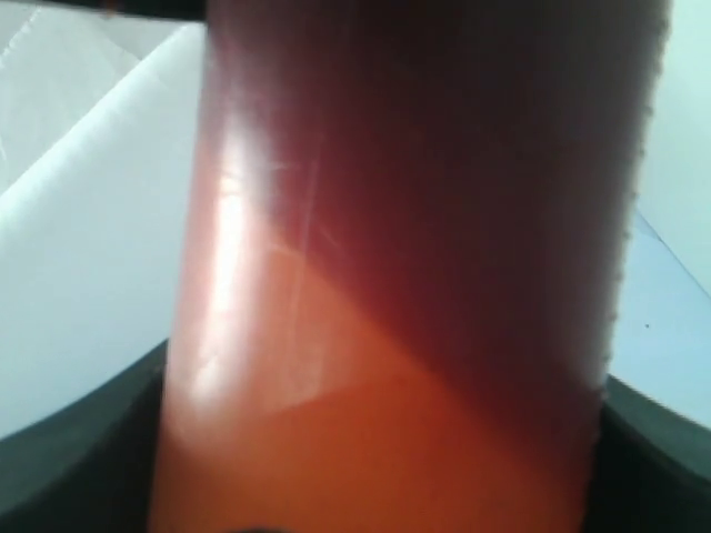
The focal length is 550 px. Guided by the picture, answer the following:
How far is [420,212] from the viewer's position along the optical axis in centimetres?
7.4

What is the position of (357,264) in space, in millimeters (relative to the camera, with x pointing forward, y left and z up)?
(75, -1, -3)

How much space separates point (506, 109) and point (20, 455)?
0.079 m

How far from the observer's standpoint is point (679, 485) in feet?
0.232

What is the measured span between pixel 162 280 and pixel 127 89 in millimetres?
122

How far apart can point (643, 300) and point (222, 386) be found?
446 millimetres

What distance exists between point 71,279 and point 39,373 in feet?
0.210

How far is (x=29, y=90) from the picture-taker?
1.106 feet

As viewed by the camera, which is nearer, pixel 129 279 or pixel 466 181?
pixel 466 181

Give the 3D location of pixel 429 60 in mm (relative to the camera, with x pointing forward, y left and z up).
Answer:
(73, -10, 24)

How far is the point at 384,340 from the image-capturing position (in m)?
0.075

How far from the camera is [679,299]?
1.490 ft

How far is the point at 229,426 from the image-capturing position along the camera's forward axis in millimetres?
80

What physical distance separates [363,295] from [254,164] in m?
0.024

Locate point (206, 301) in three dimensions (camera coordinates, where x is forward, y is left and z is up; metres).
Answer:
(0.084, 0.023, -0.009)

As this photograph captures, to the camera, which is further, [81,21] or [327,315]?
[81,21]

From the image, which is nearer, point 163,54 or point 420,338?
point 420,338

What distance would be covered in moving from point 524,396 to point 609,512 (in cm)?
2.6

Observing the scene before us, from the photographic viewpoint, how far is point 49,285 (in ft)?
1.108

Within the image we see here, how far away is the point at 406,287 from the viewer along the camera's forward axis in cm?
7.5

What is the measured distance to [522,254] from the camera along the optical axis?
79 mm
